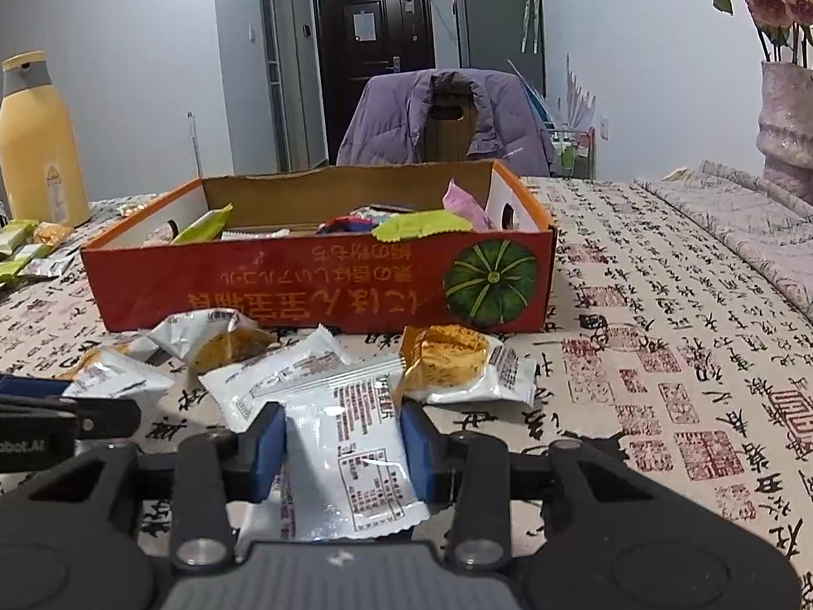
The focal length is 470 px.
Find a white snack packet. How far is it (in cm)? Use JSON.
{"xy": [240, 387], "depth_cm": 23.8}
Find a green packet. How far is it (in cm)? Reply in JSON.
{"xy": [5, 272], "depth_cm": 45.2}
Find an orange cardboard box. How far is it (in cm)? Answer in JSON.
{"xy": [487, 281], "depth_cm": 27.3}
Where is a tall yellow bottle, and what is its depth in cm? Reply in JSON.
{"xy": [37, 147], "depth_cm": 58.8}
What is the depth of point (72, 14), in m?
2.443
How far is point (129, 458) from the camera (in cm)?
8.1
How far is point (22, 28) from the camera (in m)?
2.517
